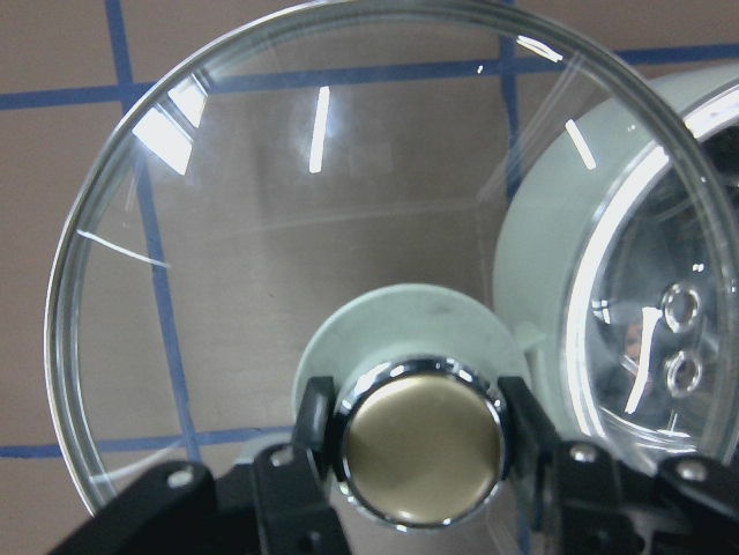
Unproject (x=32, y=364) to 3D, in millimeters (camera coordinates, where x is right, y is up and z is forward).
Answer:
(-245, -63, 382)

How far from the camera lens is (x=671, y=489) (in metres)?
0.100

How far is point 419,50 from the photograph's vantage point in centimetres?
34.9

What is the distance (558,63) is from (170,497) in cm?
16.1

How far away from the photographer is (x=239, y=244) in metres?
0.370

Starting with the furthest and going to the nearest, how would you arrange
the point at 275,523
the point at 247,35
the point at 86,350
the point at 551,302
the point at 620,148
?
the point at 86,350 → the point at 551,302 → the point at 620,148 → the point at 247,35 → the point at 275,523

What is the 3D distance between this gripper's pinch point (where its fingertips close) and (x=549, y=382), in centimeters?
9.0

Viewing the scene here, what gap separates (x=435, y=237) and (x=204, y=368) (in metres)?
0.188

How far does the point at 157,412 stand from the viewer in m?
0.391

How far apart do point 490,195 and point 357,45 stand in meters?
0.130

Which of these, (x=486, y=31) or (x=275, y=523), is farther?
(x=486, y=31)

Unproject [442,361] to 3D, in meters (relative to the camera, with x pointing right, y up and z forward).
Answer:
(0.015, -0.020, 0.125)

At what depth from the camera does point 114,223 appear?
364mm

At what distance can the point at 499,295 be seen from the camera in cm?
28.4

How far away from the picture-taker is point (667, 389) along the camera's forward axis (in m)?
0.224

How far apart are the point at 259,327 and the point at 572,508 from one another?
0.317 meters

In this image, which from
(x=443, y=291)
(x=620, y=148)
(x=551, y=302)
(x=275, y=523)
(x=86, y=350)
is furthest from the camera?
(x=86, y=350)

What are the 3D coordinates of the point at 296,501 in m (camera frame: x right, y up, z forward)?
(-0.014, -0.038, 0.090)

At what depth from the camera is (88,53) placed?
34.8 cm

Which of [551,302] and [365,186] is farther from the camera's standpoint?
[365,186]

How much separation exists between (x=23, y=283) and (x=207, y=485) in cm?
34.5

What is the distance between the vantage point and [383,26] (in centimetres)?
17.4

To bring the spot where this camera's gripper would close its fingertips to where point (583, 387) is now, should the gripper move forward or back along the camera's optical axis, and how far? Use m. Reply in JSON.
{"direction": "forward", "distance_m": 0.062}

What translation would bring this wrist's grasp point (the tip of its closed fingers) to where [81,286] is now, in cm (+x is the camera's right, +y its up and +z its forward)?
(-11.2, 3.5, 2.2)

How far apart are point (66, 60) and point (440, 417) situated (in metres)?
0.357

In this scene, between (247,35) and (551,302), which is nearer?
(247,35)

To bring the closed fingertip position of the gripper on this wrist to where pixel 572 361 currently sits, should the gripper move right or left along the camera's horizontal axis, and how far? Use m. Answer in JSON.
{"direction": "right", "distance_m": 0.067}
